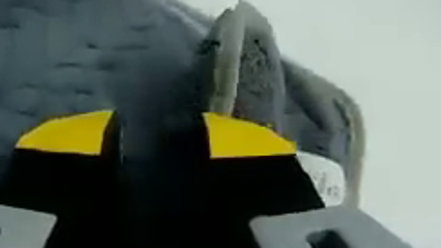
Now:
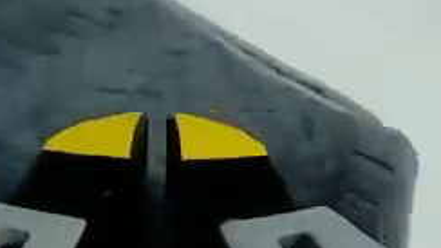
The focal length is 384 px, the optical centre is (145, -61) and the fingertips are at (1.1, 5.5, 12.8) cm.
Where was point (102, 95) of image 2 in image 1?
[63, 69]
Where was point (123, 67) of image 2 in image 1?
[86, 42]
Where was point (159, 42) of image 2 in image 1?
[123, 18]
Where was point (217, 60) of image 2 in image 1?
[180, 35]
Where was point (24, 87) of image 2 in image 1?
out of view
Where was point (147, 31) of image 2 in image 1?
[111, 8]
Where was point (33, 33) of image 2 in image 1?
out of view
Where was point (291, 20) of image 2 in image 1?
out of view
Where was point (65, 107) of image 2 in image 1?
[27, 84]
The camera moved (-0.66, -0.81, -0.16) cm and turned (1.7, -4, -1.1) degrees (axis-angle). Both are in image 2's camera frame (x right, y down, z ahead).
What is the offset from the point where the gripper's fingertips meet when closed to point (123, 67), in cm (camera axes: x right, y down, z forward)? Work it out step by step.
In image 1: (86, 42)
Lens distortion: too large to triangulate
Depth ≈ 18.8 cm
Right of the camera ≈ -1.1 cm
Down from the camera ≈ 6.5 cm
From the fingertips = (right, down, depth) - fingertips = (-1.1, 6.5, 18.8) - (1.1, 5.5, 12.8) = (-2.2, 1.0, 6.0) cm
Between the fingers? no
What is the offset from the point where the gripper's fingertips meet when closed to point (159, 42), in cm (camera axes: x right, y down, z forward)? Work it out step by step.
In image 1: (123, 18)
Lens distortion: too large to triangulate
Depth ≈ 21.3 cm
Right of the camera = (x - centre x) * depth / focal length = (159 - 145) * 21.3 / 384 = 0.8 cm
Down from the camera = (y - centre y) * depth / focal length = (42 - (-61)) * 21.3 / 384 = 5.7 cm
From the fingertips = (right, down, depth) - fingertips = (0.8, 5.7, 21.3) - (1.1, 5.5, 12.8) = (-0.3, 0.2, 8.5) cm
Between the fingers? no
